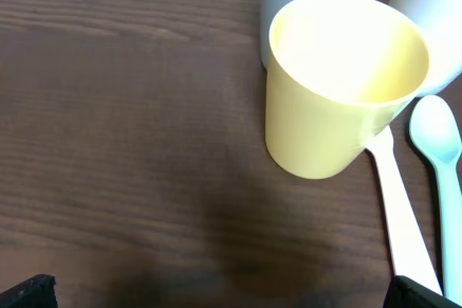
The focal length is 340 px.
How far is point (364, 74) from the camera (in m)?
0.20
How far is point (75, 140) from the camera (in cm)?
23.0
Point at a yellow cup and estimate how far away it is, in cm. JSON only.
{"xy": [340, 84], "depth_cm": 21.4}
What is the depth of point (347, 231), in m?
0.20
